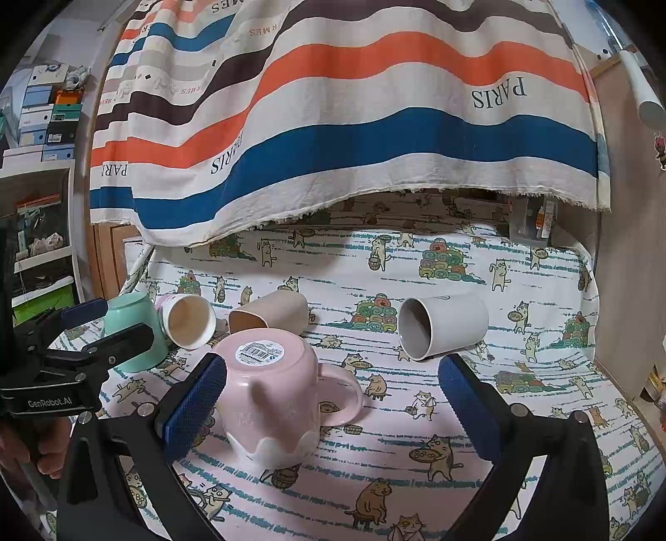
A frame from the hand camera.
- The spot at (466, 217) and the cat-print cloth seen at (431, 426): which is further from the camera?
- the spot at (466, 217)
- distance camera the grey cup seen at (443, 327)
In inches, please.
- about 10.9 inches
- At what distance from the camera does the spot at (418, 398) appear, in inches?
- about 9.4 inches
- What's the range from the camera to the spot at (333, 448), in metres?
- about 0.180 metres
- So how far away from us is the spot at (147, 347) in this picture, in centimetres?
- about 13.0 centimetres
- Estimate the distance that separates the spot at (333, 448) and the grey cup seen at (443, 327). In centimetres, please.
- about 18.3 centimetres
